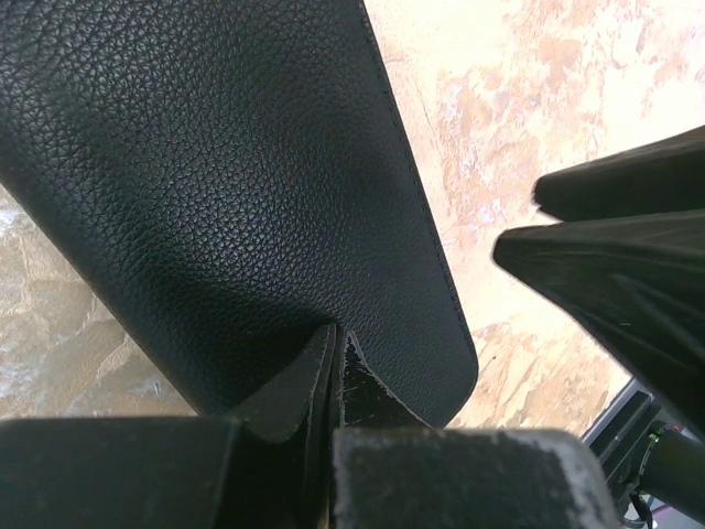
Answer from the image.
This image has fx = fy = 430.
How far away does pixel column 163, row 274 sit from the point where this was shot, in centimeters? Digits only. 11.9
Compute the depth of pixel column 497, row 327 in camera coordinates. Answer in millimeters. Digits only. 246
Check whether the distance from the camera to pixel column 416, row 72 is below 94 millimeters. no
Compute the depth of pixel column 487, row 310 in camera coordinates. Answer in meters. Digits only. 0.237
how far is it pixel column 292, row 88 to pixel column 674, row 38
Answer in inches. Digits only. 12.1
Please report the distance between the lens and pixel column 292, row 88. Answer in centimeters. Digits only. 12.9
